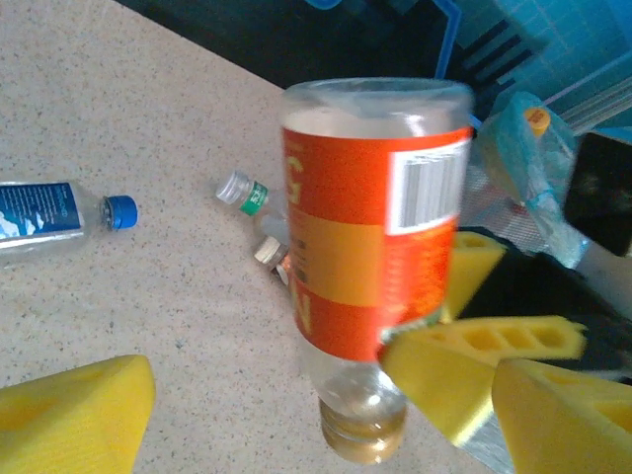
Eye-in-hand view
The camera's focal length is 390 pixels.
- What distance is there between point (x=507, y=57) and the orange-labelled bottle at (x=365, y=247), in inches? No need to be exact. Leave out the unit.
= 26
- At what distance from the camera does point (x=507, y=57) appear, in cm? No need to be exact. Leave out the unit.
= 63
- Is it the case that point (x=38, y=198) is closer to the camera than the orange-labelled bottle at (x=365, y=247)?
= no
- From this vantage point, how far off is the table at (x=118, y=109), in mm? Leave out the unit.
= 424
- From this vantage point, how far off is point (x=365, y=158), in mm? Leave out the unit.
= 99
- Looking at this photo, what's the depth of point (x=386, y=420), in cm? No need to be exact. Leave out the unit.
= 16
